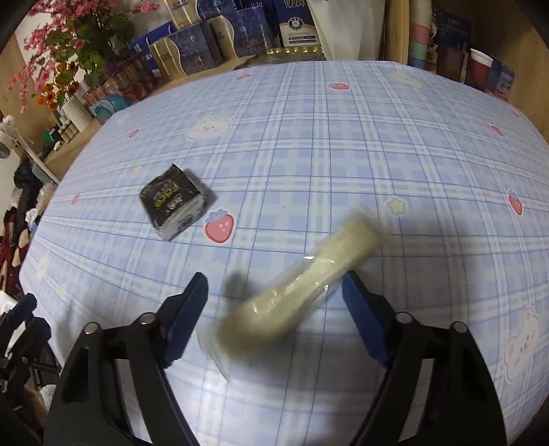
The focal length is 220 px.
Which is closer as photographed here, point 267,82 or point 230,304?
point 230,304

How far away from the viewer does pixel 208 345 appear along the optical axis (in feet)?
0.377

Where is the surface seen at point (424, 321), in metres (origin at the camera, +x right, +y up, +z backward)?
(0.090, -0.060, -0.097)

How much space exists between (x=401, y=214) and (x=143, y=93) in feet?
2.557

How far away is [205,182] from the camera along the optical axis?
7.41 inches

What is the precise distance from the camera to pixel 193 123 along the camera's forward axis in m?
0.258

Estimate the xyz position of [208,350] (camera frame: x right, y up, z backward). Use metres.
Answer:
(-0.041, -0.080, -0.113)

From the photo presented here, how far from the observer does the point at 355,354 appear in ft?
0.322

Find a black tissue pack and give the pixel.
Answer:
[176, 204]

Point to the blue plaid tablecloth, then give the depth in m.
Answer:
(346, 153), 0.175 m

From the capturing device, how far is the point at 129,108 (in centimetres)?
42.4

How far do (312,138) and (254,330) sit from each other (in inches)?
6.70

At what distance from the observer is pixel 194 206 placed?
0.160m

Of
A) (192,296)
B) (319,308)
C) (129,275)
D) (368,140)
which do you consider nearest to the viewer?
(192,296)

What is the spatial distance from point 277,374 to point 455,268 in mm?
134

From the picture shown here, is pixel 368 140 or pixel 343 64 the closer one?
pixel 368 140

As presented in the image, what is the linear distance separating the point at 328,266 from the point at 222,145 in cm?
16.8

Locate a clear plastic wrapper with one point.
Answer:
[304, 286]

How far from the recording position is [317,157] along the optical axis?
0.179 m

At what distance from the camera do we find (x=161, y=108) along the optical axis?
33.4 cm
